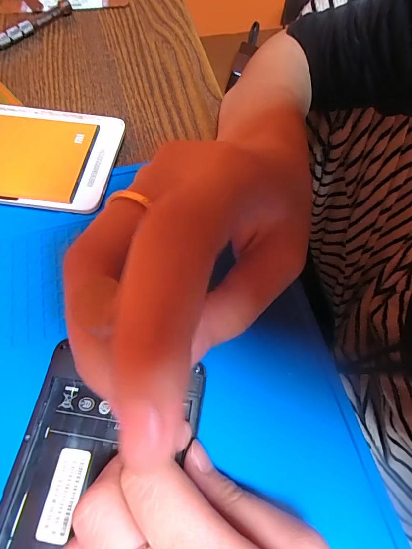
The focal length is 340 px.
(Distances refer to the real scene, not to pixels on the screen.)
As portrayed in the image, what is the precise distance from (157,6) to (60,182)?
0.221 m

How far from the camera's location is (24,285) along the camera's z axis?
19.1 centimetres

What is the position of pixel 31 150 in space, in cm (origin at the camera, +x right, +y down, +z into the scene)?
(-11.5, -8.3, 22.1)

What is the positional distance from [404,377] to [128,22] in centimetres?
42.1

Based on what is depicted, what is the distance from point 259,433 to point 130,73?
266mm

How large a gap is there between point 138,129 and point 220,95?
0.069 m

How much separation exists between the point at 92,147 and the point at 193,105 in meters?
0.083

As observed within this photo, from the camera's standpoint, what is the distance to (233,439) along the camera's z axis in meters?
0.165

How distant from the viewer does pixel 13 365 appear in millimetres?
178

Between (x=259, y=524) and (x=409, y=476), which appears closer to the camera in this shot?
(x=259, y=524)

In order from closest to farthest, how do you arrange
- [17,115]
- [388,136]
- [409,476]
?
[17,115] → [388,136] → [409,476]

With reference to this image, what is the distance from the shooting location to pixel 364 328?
37.7 centimetres

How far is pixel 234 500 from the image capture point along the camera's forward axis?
0.140m

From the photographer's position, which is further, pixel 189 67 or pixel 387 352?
pixel 387 352

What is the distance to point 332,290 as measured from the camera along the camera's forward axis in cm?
46.3

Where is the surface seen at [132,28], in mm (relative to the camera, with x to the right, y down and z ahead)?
(-65, -220, 283)

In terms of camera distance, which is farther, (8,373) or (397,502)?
(397,502)

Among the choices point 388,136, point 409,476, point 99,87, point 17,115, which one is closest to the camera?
point 17,115

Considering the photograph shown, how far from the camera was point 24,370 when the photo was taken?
0.584 ft

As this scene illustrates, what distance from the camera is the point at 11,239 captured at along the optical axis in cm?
20.1

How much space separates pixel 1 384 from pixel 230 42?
0.888 m

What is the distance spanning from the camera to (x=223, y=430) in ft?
0.545

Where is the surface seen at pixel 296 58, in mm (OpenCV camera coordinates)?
(72, -172, 252)
